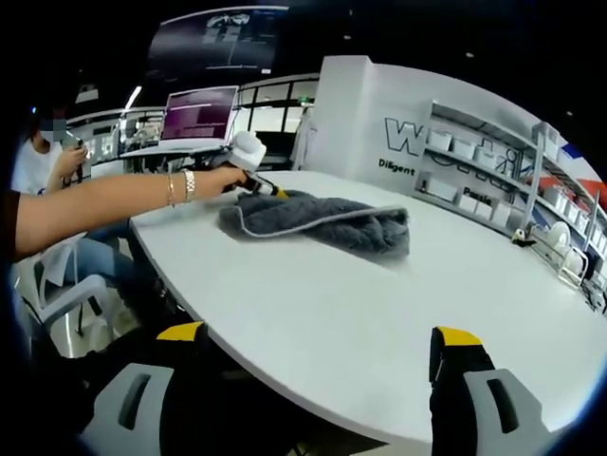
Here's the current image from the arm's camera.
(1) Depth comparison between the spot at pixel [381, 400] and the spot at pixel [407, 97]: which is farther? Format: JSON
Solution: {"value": "spot at pixel [407, 97]"}
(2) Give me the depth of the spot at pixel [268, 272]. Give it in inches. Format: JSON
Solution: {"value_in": 9.3}
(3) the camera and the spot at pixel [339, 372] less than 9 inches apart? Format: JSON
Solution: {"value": true}
